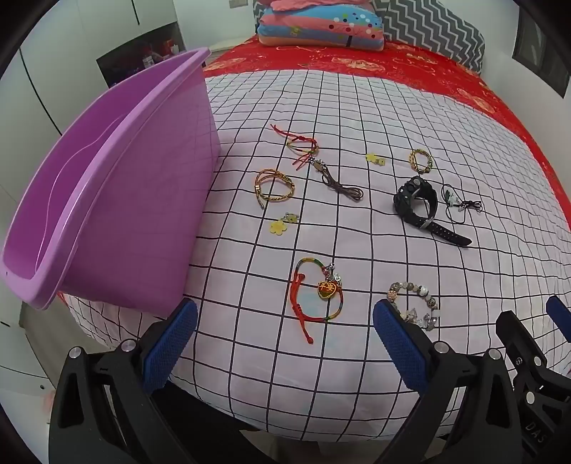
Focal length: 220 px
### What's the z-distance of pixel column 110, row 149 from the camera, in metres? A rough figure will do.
Pixel column 110, row 149 sits about 0.09 m away.

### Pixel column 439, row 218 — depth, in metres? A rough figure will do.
Close to 0.27 m.

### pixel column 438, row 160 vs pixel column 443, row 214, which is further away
It's pixel column 438, row 160.

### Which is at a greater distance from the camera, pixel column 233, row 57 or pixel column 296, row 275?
My answer is pixel column 233, row 57.

